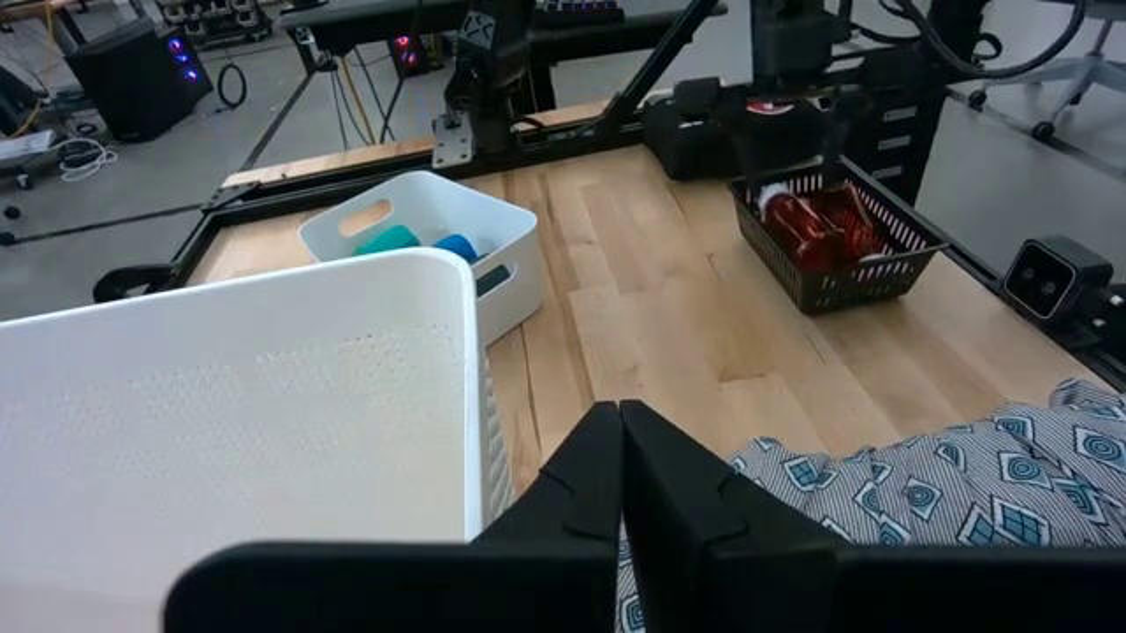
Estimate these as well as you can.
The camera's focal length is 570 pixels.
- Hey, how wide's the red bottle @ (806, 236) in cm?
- 3.5 cm or so.
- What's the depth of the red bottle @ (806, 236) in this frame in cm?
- Estimated at 43.0 cm.
